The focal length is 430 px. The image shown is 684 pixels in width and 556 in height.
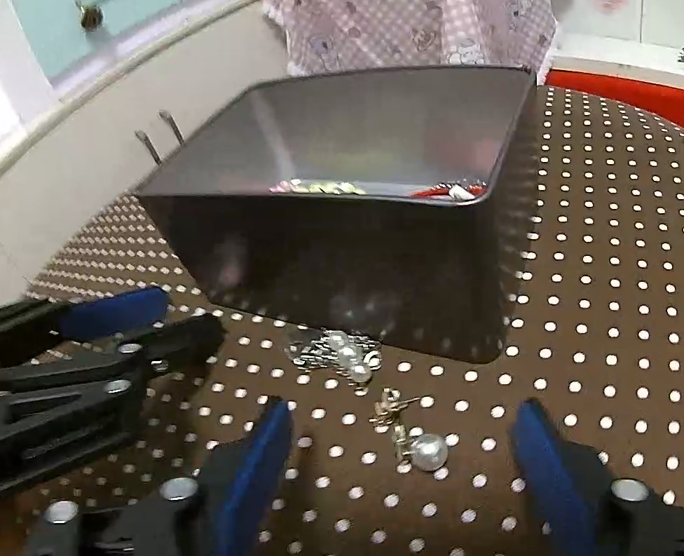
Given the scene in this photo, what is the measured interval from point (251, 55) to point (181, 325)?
939 mm

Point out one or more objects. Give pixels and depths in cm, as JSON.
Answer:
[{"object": "pearl earring", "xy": [429, 453], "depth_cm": 11.5}]

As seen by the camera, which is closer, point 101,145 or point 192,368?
point 192,368

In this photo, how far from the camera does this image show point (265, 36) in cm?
92.7

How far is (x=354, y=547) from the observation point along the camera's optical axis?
11.0 cm

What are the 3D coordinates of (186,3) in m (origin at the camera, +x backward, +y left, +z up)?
(-0.823, 0.386, 0.640)

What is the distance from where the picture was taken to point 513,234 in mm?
126

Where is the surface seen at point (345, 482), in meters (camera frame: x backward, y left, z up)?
(-0.126, 0.000, -0.064)

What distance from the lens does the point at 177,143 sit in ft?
2.724

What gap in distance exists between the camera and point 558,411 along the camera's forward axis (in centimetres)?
11.9

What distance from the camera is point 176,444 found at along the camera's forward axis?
15.4 centimetres

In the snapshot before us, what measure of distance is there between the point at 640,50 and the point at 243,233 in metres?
1.462

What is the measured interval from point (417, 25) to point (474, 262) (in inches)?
34.68

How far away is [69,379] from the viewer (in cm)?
11.4

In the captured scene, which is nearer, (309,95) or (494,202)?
(494,202)

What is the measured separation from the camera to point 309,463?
0.134 meters

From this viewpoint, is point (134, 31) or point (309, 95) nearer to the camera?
point (309, 95)

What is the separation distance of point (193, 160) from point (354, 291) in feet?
0.344
